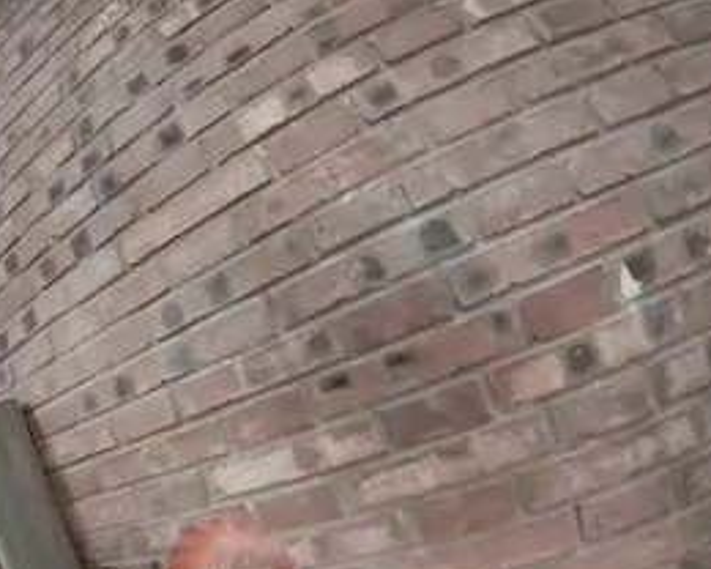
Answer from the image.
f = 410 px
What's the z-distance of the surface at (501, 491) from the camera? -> 0.446 m.
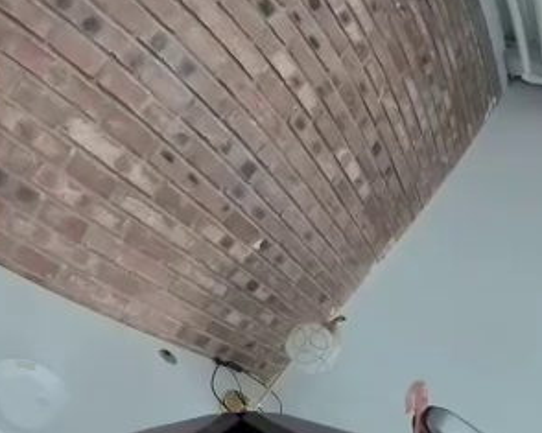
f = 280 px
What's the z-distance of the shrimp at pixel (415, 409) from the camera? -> 0.220 m.
